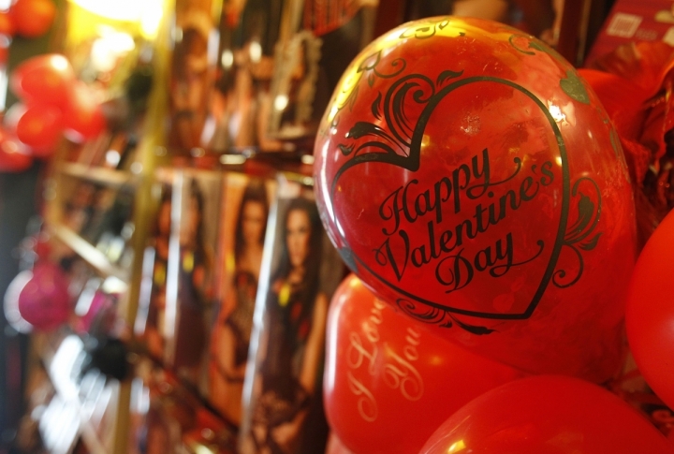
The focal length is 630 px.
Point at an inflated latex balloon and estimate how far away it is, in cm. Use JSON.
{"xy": [483, 194], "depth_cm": 41.7}
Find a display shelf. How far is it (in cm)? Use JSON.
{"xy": [99, 174], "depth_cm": 192.9}
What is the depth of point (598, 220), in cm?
43.1
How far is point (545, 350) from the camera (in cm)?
47.3
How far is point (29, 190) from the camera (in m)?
2.475
